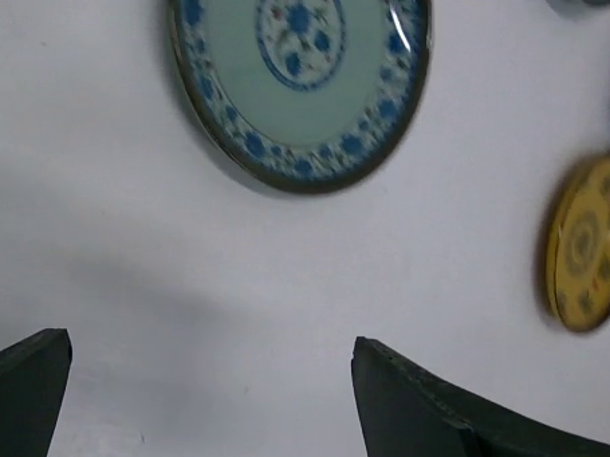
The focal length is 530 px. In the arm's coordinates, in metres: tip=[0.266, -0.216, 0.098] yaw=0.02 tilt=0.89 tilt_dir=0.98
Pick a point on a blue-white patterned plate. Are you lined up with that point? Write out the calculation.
Blue-white patterned plate: at (303, 56)
Where the gripper would land if lowered vertically: (98, 297)
Gap right in the picture ≈ 0.100 m
Gap up in the picture ≈ 0.105 m
Picture right, in the arm's axes = (cos(yaw), sin(yaw)) = (cos(0.02), sin(0.02)) = (1.000, 0.020)
Picture up, in the arm's axes = (-sin(yaw), cos(yaw)) = (-0.020, 1.000)
Move = gap right * picture right + gap up * picture up = 0.100 * (1.000, 0.020) + 0.105 * (-0.020, 1.000) = (0.098, 0.107) m
Goal = tip + move = (0.266, -0.216) + (0.098, 0.107) = (0.364, -0.109) m
Distance to move = sqrt(0.098^2 + 0.107^2) = 0.145 m
Lined up (within 0.02 m)? 0.145 >= 0.02, so no
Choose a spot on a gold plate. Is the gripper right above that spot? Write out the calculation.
Gold plate: at (595, 236)
Where the gripper would land if lowered vertically: (98, 297)
Gap right in the picture ≈ 0.422 m
Gap up in the picture ≈ 0.008 m
Picture right, in the arm's axes = (cos(yaw), sin(yaw)) = (cos(0.02), sin(0.02)) = (1.000, 0.020)
Picture up, in the arm's axes = (-sin(yaw), cos(yaw)) = (-0.020, 1.000)
Move = gap right * picture right + gap up * picture up = 0.422 * (1.000, 0.020) + 0.008 * (-0.020, 1.000) = (0.422, 0.016) m
Goal = tip + move = (0.266, -0.216) + (0.422, 0.016) = (0.688, -0.200) m
Distance to move = sqrt(0.422^2 + 0.016^2) = 0.422 m
Lined up (within 0.02 m)? 0.422 >= 0.02, so no
